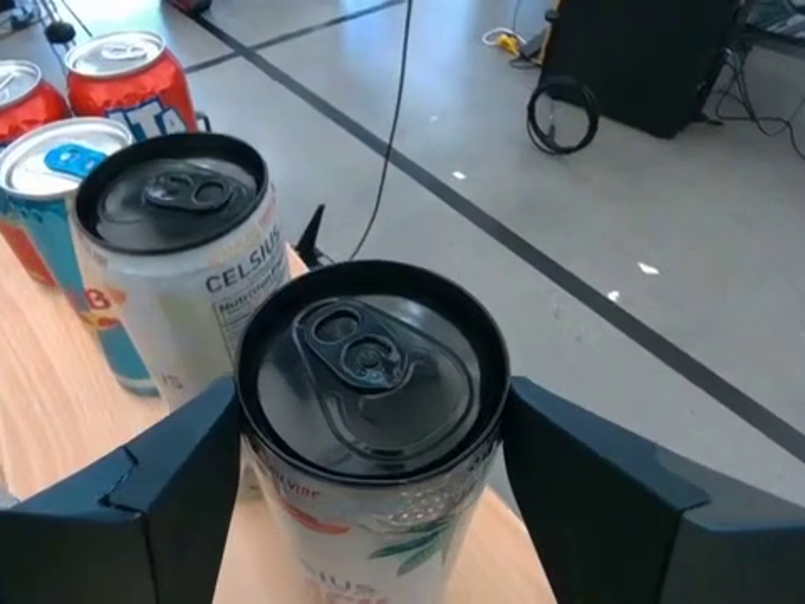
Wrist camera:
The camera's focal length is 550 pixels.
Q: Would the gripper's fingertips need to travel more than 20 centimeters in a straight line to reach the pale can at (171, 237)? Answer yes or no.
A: No.
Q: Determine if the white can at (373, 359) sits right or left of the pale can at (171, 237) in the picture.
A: right
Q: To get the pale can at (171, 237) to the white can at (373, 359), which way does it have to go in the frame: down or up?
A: down
